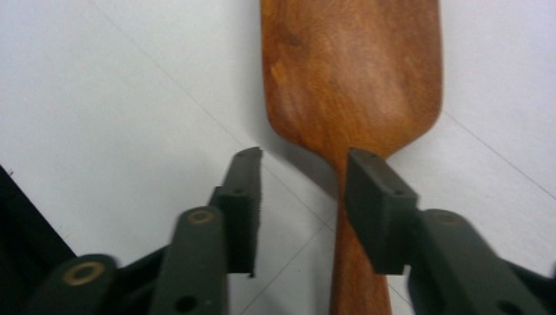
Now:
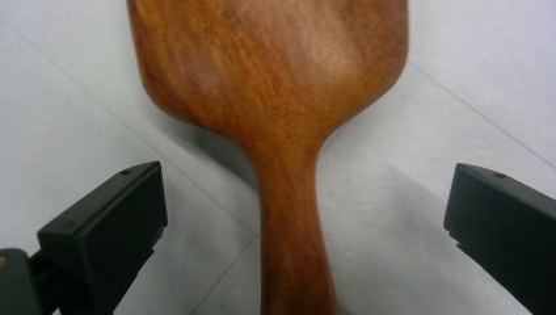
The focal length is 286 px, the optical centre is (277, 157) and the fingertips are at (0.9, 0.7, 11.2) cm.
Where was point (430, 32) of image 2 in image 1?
[457, 88]
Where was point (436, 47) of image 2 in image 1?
[460, 99]
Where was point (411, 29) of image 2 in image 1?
[444, 91]
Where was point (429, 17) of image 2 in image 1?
[457, 77]
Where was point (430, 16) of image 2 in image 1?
[458, 76]
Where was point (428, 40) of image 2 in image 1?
[455, 93]
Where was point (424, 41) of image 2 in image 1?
[452, 94]
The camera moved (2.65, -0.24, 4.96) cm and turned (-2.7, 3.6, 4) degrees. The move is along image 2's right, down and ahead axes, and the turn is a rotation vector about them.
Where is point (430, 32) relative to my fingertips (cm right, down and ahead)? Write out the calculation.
Same point in image 1: (457, 88)
Lens distortion: small
With the camera's turn undone = (457, 88) rotated by (2.7, -3.6, -4) degrees = (430, 65)
Disparity in y = 65 - 32 = 33 px
Pixels from centre = 65 - 157 = -92 px
Depth = (focal length * move down - pixels from centre * move ahead) / disparity = (286 * (-0.24) - (-92) * 4.96) / 33 = (-68.64 - (-456.32)) / 33 = 387.68 / 33 = 11.7 cm
Right of the camera = (x - centre x) * depth / focal length = (430 - 277) * 11.7 / 286 = 6.3 cm
Down from the camera = (y - centre y) * depth / focal length = (32 - 157) * 11.7 / 286 = -5.1 cm
Offset = (right, down, depth) - fingertips = (6.3, -5.1, 11.7) - (0.9, 0.7, 11.2) = (5.4, -5.8, 0.5) cm
Between the fingers? no
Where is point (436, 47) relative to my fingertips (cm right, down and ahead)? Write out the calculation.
Same point in image 1: (460, 99)
Lens distortion: small
With the camera's turn undone = (460, 99) rotated by (2.7, -3.6, -4) degrees = (433, 75)
Disparity in y = 75 - 47 = 28 px
Pixels from centre = 75 - 157 = -82 px
Depth = (focal length * move down - pixels from centre * move ahead) / disparity = (286 * (-0.24) - (-82) * 4.96) / 28 = (-68.64 - (-406.72)) / 28 = 338.08 / 28 = 12.1 cm
Right of the camera = (x - centre x) * depth / focal length = (436 - 277) * 12.1 / 286 = 6.7 cm
Down from the camera = (y - centre y) * depth / focal length = (47 - 157) * 12.1 / 286 = -4.7 cm
Offset = (right, down, depth) - fingertips = (6.7, -4.7, 12.1) - (0.9, 0.7, 11.2) = (5.8, -5.4, 0.9) cm
Between the fingers? no
